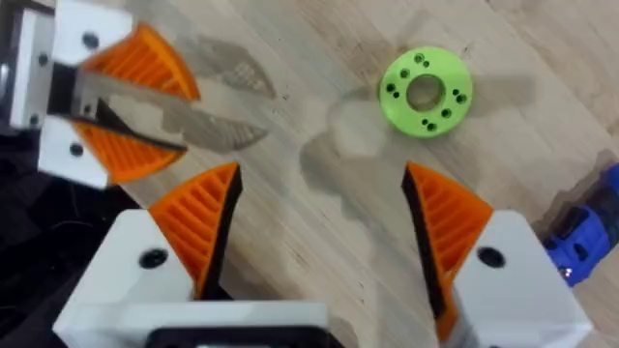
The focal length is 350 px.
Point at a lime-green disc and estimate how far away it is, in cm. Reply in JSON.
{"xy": [425, 92], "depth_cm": 36.8}
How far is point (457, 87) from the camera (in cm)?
35.0
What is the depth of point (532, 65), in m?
0.352
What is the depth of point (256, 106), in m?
0.407
